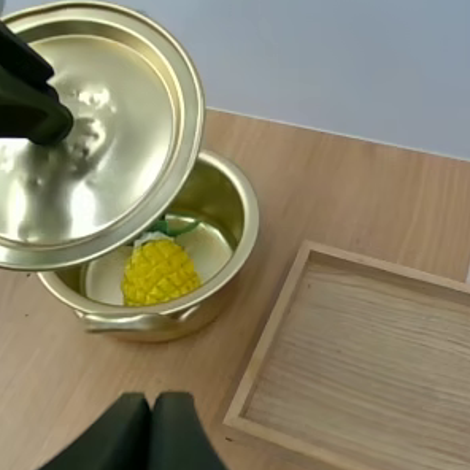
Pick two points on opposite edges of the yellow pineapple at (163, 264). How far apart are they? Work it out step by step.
Real span: about 5.1 cm
Edges: (121, 279), (189, 256)
Apparent span = sqrt((189 - 121)^2 + (279 - 256)^2) = 72 px
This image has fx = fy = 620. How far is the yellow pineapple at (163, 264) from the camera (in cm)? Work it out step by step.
Depth = focal length * real span / apparent span = 620 * 5.1 / 72 = 43.9 cm
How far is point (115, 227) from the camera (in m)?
0.327
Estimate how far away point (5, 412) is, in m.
0.440
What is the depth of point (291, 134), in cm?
58.9
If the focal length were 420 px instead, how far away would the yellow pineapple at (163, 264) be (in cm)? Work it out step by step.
Depth = focal length * real span / apparent span = 420 * 5.1 / 72 = 29.8 cm
